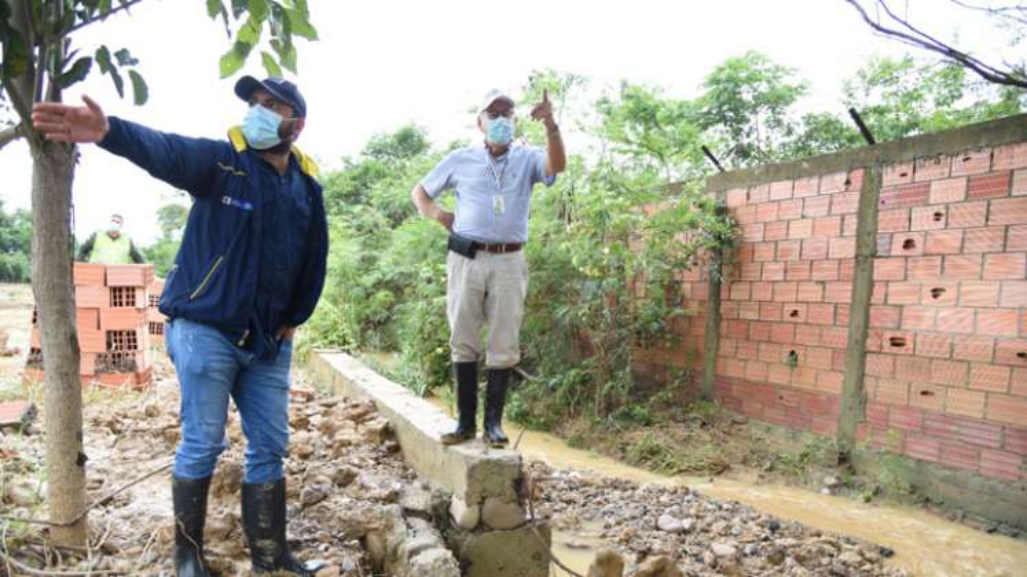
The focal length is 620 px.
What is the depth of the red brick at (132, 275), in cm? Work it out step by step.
Edges: (105, 275), (153, 275)
True size ~ 41.0 cm
Size in the image = 153 - 105 = 48 px
Distance = focal length * true size / size in the image = 620 * 41.0 / 48 = 529.6 cm
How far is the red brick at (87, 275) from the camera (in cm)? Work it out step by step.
Edges: (73, 273), (104, 273)
True size ~ 26.0 cm
Size in the image = 104 - 73 = 31 px
Distance = focal length * true size / size in the image = 620 * 26.0 / 31 = 520.0 cm
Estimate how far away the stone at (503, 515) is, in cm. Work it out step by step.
Edges: (480, 514), (525, 514)
True size ~ 19.9 cm
Size in the image = 525 - 480 = 45 px
Distance = focal length * true size / size in the image = 620 * 19.9 / 45 = 274.2 cm
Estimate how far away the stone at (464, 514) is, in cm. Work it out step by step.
Edges: (463, 498), (463, 529)
True size ~ 13.6 cm
Size in the image = 529 - 498 = 31 px
Distance = focal length * true size / size in the image = 620 * 13.6 / 31 = 272.0 cm
